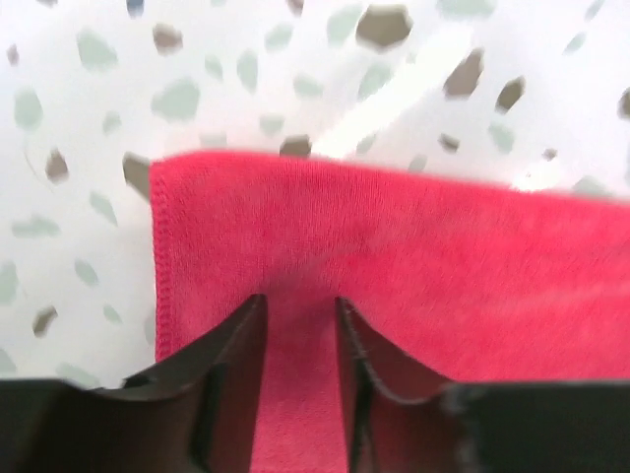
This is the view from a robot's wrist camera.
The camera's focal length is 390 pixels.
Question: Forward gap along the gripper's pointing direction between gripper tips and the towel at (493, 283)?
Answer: Something like 11 mm.

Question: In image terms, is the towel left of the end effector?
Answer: no

